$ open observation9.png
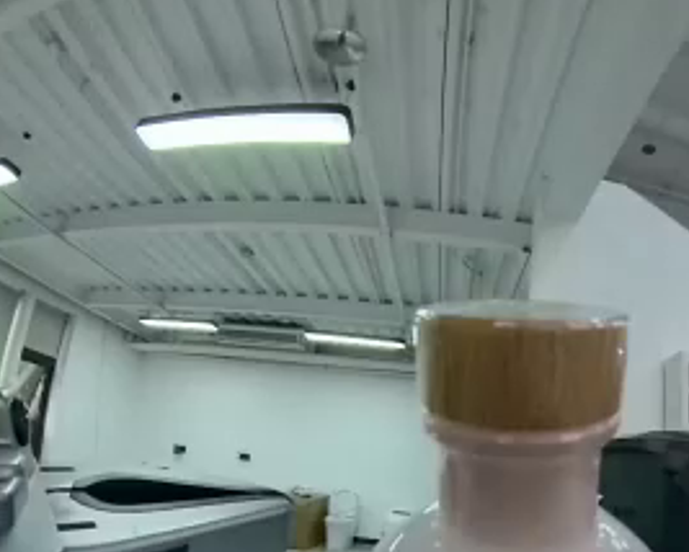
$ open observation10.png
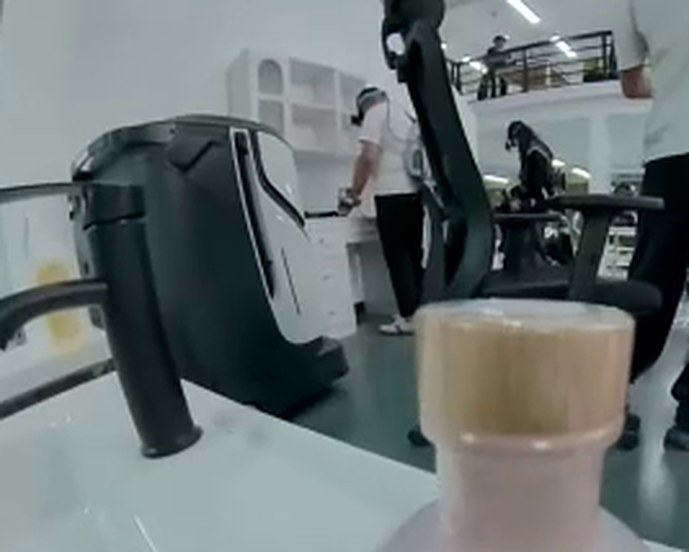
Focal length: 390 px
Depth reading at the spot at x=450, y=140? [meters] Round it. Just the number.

0.8

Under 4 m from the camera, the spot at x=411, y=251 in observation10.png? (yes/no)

Yes

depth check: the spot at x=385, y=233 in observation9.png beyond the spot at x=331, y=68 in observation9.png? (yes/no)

Yes

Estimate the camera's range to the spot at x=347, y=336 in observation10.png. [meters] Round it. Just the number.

2.7

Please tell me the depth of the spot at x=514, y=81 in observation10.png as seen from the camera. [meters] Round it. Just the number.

6.4

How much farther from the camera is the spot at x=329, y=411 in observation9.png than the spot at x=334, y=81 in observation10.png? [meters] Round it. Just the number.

2.3

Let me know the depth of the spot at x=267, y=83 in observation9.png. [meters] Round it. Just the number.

2.2

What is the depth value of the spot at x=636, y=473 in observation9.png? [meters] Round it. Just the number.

1.1

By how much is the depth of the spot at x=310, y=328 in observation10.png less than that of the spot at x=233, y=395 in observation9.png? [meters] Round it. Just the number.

4.2

